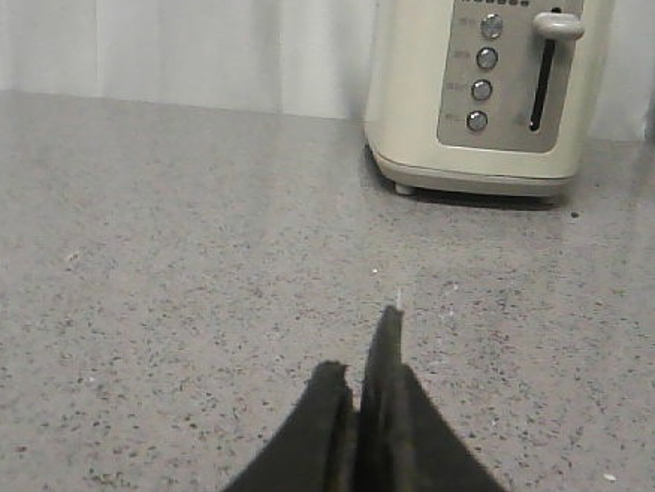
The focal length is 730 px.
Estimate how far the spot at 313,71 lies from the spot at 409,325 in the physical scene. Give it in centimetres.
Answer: around 46.6 centimetres
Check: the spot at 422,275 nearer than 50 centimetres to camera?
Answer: yep
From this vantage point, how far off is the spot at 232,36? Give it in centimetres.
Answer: around 73.8 centimetres
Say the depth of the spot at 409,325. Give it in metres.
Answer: around 0.343 metres
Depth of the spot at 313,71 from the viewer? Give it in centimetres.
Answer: around 75.2 centimetres
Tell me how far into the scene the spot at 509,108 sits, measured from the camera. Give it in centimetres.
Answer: around 48.4 centimetres
